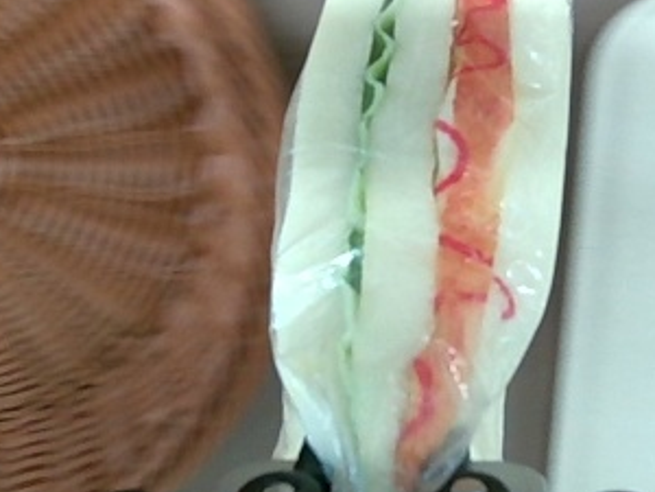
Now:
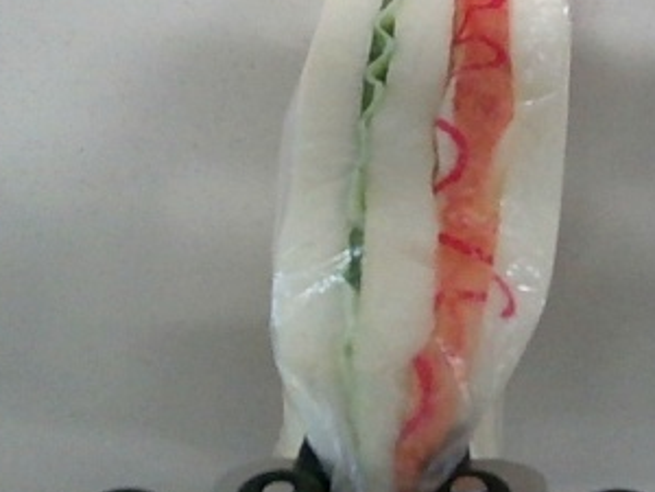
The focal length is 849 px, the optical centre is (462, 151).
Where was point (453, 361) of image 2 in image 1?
moved
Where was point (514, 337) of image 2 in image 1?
moved
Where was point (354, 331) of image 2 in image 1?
moved
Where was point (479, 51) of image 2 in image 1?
moved
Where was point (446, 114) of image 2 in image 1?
moved
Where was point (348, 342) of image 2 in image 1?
moved
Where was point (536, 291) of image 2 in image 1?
moved
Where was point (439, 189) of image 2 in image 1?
moved
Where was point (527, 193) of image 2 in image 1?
moved
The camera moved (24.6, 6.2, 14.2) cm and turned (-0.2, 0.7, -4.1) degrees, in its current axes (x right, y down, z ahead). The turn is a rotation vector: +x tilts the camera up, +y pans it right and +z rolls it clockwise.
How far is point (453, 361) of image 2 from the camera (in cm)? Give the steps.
In image 1: it moved, so can't triangulate
Estimated depth ≈ 12.1 cm
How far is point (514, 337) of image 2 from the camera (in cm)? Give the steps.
In image 1: it moved, so can't triangulate
Estimated depth ≈ 12.5 cm
